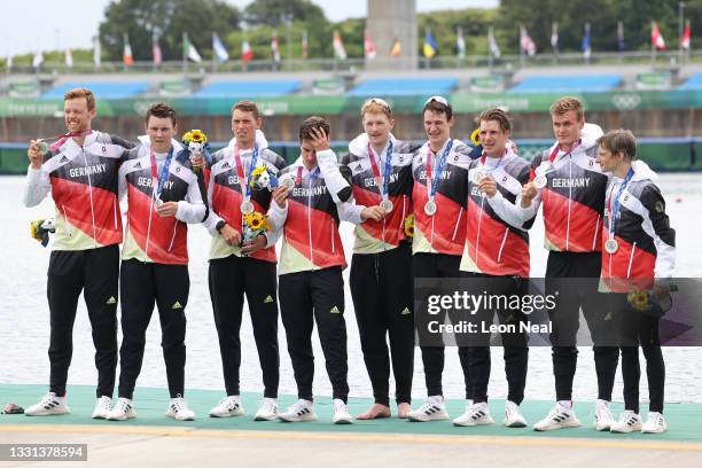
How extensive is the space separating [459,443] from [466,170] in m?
1.92

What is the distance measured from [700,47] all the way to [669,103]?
72.8 feet

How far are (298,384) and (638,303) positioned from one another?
6.92 ft

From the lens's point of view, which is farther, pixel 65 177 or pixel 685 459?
pixel 65 177

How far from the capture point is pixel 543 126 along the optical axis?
175 feet

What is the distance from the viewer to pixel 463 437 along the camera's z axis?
25.2 ft

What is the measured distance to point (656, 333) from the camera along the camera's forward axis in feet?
26.3

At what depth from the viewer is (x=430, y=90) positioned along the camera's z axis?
206 feet

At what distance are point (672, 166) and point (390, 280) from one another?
1600 inches

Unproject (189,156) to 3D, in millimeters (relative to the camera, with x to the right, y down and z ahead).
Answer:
(-997, -479, 8852)

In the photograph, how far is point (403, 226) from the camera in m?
8.85

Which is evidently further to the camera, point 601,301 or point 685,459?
point 601,301

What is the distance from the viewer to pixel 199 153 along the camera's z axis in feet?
28.7

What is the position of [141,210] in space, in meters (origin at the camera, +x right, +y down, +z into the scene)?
(-1.28, -0.14, 8.78)

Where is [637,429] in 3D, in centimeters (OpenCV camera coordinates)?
(160, 109, 800)

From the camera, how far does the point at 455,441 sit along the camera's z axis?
24.8 feet

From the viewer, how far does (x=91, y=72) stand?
72.9 metres

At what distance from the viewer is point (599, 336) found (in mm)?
8211

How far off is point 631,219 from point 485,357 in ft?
3.94

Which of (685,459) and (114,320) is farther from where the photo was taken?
(114,320)

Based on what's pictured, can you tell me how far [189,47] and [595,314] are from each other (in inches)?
2508
